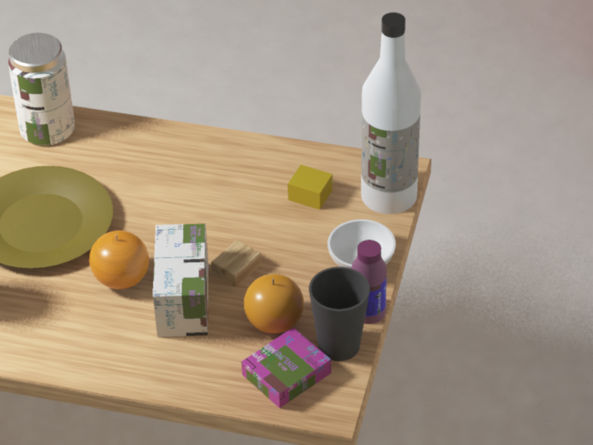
From this vantage point, how far off is pixel <262, 283>? I need it in centimetres. Answer in a sentence.

It's 223 cm away.

Which sits further from the lens, the box near <286, 367> or pixel <427, 51>? Tell me briefly.

Pixel <427, 51>, by depth.

Estimate the distance from the camera to the bowl near <353, 234>. I need it in centimetres. Tell me briefly.

Depth: 237 cm.

I want to know how far the bowl near <353, 234> is from the plate near <50, 215>. I need it in centimetres. Tell me briefly.

~41 cm

As seen in the photo, which lies farther from the camera: the plate near <50, 215> or pixel <536, 262>? Tell me briefly.

Probably pixel <536, 262>.

Less than 140 cm between the lens and the block near <310, 187>? True or false?

False.

